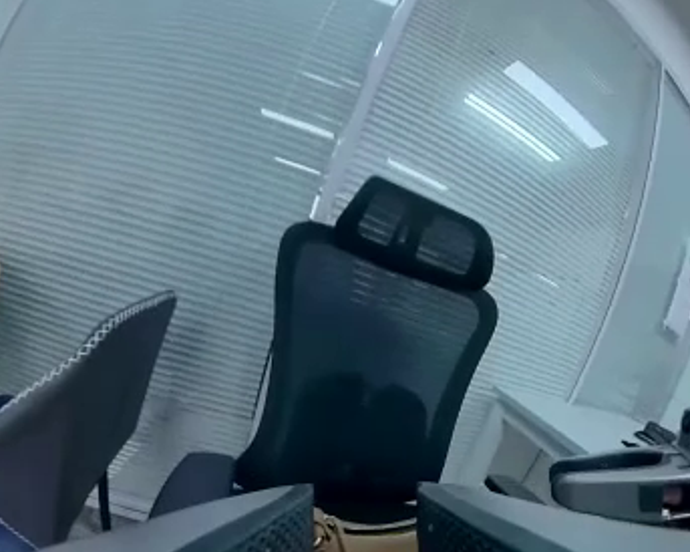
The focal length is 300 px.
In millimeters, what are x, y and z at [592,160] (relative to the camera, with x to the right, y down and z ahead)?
(837, -443, 863)

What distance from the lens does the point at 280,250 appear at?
0.597 metres

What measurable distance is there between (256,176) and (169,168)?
0.204 metres

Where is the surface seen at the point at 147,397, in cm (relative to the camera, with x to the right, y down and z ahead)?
(-52.9, 29.8, 69.1)

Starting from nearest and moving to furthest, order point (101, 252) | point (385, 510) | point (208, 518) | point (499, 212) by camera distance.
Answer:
point (208, 518) < point (385, 510) < point (101, 252) < point (499, 212)

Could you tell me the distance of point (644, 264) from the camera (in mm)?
958

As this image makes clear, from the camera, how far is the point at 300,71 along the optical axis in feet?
2.302

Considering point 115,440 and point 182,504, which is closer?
point 182,504

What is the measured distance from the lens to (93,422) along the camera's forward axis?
1.010 ft

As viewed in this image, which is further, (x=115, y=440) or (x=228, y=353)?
(x=228, y=353)

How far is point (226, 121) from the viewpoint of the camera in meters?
0.683

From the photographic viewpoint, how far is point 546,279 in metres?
0.865

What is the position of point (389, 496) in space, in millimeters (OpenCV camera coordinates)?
(98, 515, 589)

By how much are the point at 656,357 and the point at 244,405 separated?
1.875 meters

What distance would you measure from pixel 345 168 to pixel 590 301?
969mm

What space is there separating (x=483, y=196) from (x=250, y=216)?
2.005ft

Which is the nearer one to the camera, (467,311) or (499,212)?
(467,311)

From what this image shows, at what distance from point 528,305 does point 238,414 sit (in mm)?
921

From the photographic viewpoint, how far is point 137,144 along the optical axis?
2.124ft

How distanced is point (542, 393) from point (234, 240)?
3.654 ft

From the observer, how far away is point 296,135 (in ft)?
2.345

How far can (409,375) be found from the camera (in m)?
0.620

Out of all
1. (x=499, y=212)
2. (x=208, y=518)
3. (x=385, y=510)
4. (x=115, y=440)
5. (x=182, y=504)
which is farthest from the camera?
(x=499, y=212)
